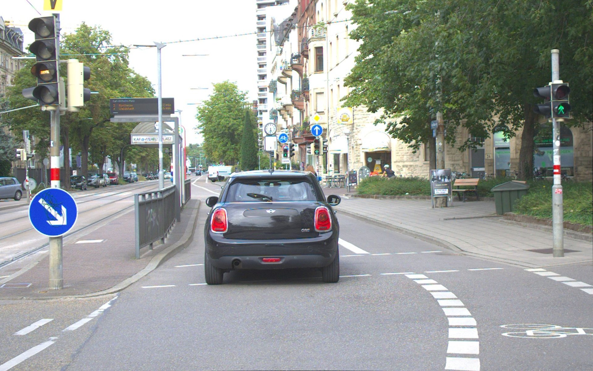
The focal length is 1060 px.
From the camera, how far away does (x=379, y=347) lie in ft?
28.6

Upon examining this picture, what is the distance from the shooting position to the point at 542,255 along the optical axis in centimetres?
1768

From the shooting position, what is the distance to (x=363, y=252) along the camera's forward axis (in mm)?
19241

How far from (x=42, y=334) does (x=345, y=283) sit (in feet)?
14.2

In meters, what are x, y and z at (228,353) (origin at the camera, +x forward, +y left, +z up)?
(8.54, 0.53, -1.37)

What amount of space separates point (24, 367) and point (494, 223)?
18.2m

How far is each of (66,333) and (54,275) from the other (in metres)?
5.08

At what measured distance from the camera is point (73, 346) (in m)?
8.97

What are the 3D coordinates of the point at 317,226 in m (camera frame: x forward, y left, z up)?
(12.48, -0.26, -0.52)

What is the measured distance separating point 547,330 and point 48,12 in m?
7.19

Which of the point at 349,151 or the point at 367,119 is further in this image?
the point at 349,151

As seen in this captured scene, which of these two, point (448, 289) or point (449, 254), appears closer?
point (448, 289)

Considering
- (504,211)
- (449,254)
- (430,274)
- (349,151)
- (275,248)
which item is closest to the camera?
(275,248)

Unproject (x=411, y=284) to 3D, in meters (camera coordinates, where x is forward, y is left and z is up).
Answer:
(13.15, -1.46, -1.27)

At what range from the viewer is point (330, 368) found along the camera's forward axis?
7.88 meters

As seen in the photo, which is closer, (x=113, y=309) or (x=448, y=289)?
(x=113, y=309)

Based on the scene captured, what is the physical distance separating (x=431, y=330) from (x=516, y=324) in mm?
873

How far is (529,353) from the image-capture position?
8445 mm

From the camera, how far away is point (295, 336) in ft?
30.4

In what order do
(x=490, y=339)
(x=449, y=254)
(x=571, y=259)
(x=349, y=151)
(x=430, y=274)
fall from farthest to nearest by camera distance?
(x=349, y=151) → (x=449, y=254) → (x=571, y=259) → (x=430, y=274) → (x=490, y=339)

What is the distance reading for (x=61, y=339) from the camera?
946 cm

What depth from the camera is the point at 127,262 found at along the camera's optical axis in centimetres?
1637

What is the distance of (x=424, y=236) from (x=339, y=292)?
458 inches
